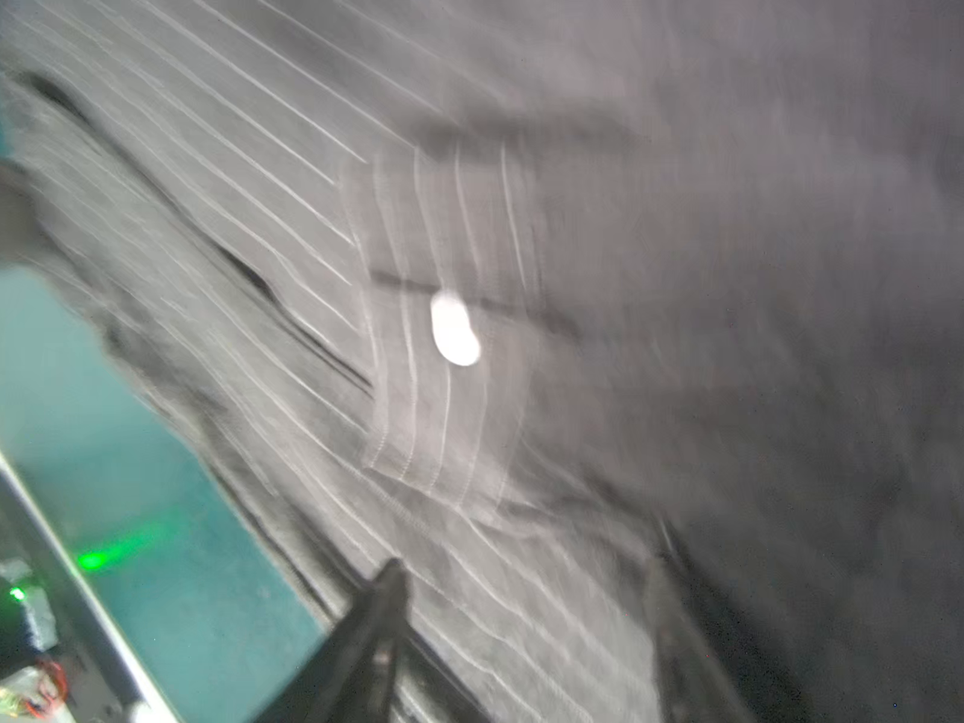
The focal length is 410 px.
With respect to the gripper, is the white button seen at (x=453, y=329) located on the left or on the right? left
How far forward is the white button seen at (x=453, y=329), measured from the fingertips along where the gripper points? 5 centimetres
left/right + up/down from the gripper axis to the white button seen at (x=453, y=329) 2 centimetres to the left, 4 centimetres up
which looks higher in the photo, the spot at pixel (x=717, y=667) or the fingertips the fingertips
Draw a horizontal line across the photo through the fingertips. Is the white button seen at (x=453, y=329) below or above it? above
